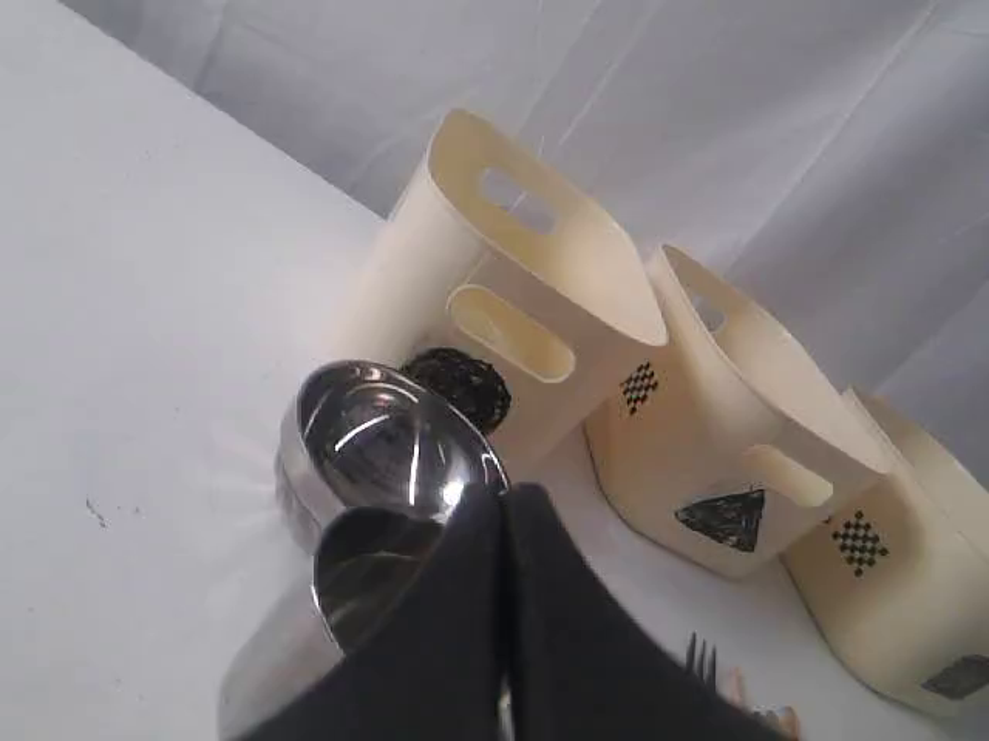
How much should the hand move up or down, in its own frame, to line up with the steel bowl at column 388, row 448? Down 11.2 centimeters.
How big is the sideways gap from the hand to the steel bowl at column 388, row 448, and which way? Left 5.3 centimeters.
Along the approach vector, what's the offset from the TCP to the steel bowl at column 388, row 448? Approx. 23.2 centimeters.
